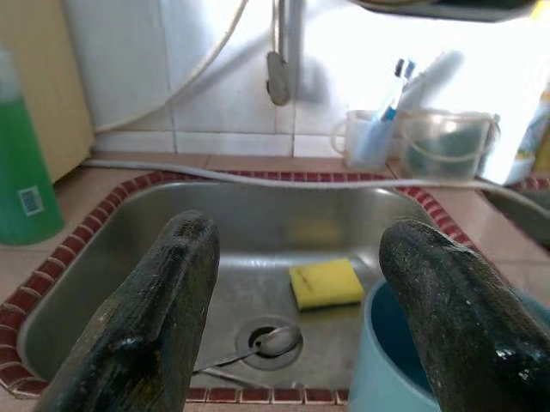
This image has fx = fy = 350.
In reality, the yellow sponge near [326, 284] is 3.9 inches wide.
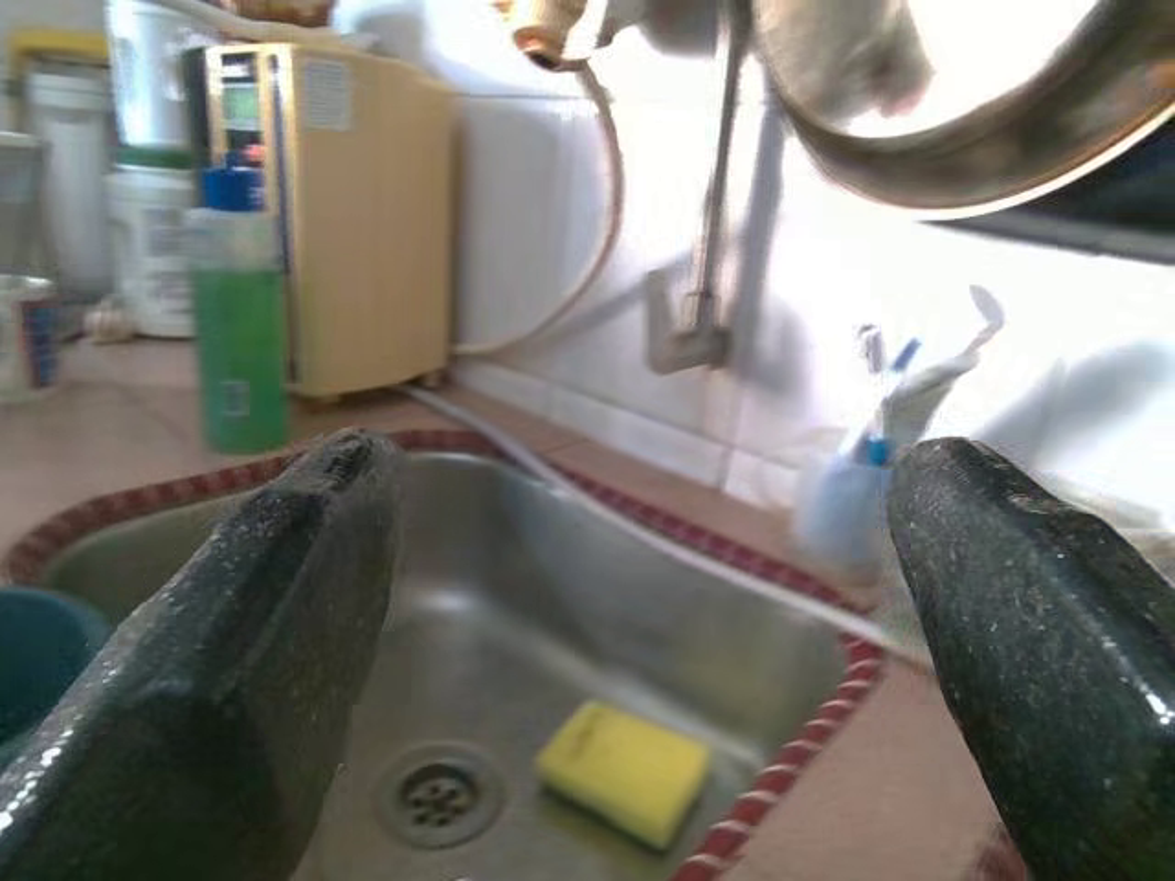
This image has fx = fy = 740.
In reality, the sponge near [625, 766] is 3.9 inches wide.
